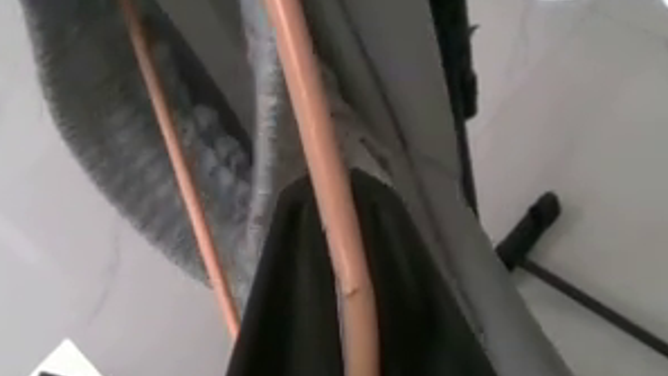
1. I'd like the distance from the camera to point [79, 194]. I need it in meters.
Approximately 1.6 metres
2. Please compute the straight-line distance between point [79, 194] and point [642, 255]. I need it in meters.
Approximately 1.1 metres
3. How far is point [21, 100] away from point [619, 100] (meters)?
Approximately 1.4 metres
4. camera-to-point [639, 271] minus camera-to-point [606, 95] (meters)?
Approximately -0.2 metres
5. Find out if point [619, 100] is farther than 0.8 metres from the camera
Yes
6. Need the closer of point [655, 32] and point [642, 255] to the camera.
Point [642, 255]
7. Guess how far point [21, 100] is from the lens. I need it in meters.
Approximately 1.8 metres
